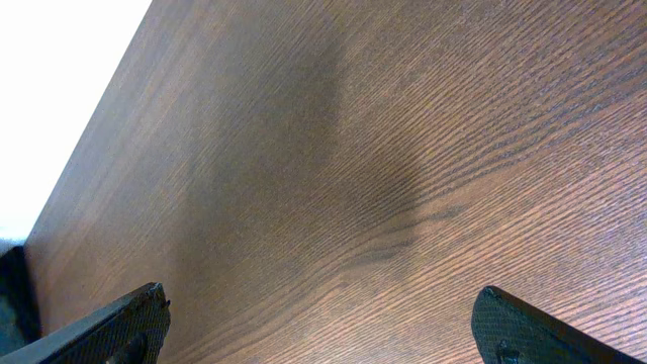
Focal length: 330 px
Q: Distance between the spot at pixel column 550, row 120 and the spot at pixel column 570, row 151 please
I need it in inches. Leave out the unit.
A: 0.7
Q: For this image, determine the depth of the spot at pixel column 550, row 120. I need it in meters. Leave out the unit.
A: 0.174
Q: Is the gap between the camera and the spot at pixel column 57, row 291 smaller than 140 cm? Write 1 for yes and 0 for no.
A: 1
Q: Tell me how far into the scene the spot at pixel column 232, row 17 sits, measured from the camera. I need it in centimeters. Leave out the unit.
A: 32.6
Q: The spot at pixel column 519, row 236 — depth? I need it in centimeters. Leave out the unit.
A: 18.1
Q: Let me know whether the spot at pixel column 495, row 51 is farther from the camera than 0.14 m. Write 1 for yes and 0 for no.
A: 1
